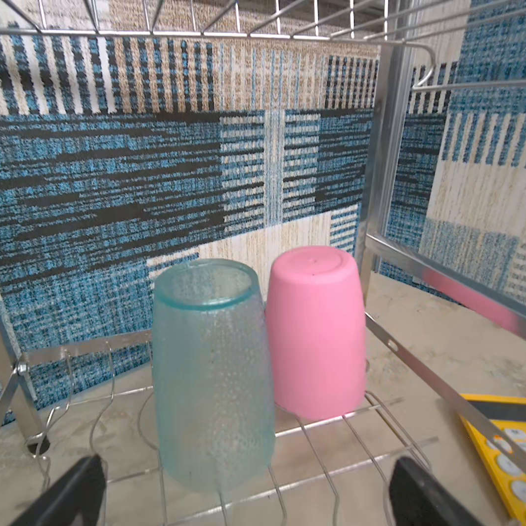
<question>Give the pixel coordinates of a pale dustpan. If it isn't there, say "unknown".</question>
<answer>unknown</answer>
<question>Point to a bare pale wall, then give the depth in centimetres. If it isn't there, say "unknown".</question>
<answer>unknown</answer>
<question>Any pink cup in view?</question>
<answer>Yep</answer>
